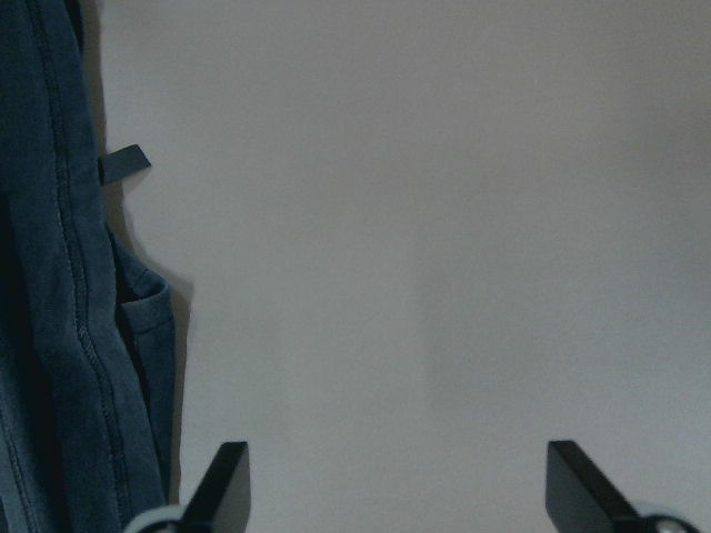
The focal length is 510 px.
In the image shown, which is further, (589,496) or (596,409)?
(596,409)

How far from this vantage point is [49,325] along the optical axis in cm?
25.3

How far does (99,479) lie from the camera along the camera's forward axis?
24.8 centimetres

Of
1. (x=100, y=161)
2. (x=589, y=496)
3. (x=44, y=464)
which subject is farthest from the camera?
(x=100, y=161)

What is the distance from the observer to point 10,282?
252 mm

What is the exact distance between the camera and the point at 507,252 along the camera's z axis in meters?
0.27

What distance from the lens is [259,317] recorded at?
27.1 centimetres

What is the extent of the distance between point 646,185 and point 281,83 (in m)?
0.20

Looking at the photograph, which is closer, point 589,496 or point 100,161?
point 589,496

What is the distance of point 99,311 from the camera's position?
0.26 metres

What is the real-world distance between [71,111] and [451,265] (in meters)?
0.22

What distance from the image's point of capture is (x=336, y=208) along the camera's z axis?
0.27 meters

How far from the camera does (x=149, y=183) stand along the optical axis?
0.912 ft

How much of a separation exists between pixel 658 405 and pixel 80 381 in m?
0.29

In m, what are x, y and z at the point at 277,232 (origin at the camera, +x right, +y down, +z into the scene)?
(-0.042, -0.017, 0.273)

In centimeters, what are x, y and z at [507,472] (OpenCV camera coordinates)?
(7.6, 10.5, 26.0)

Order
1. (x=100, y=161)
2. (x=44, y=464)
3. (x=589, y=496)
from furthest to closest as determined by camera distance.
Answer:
(x=100, y=161) > (x=44, y=464) > (x=589, y=496)

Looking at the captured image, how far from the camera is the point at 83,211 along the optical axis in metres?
0.27

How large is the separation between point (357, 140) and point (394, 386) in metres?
0.13

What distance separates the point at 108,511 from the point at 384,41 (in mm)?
280

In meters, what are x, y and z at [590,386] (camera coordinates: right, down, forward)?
(0.120, 0.063, 0.264)

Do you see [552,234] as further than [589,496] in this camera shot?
Yes

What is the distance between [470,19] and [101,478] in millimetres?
305
